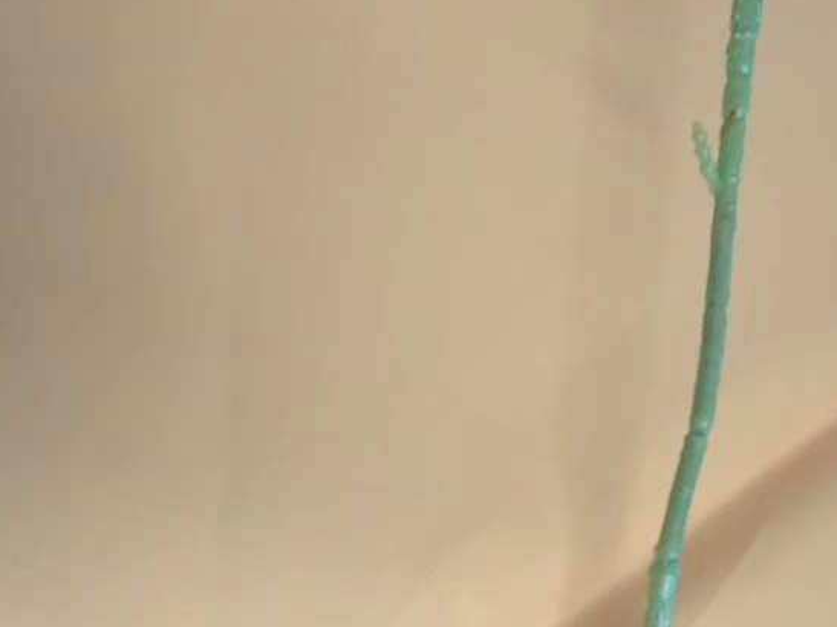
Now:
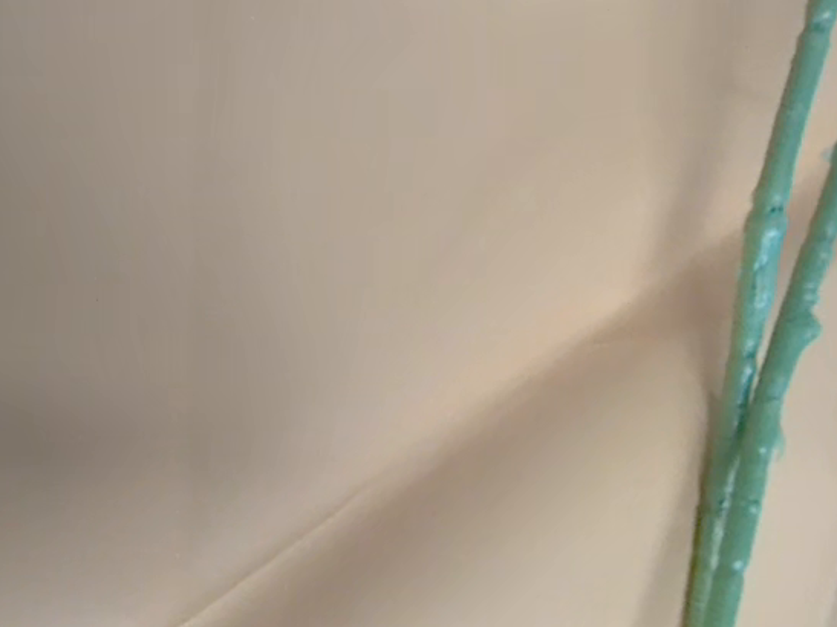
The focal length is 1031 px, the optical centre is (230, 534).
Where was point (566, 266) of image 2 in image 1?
[502, 606]
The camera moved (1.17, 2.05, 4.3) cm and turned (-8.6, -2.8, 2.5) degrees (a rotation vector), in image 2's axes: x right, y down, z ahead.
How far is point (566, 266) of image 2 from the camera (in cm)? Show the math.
In image 1: (502, 606)
Lens distortion: small, but non-square pixels can throw off triangulation
Estimated depth ~ 17.1 cm
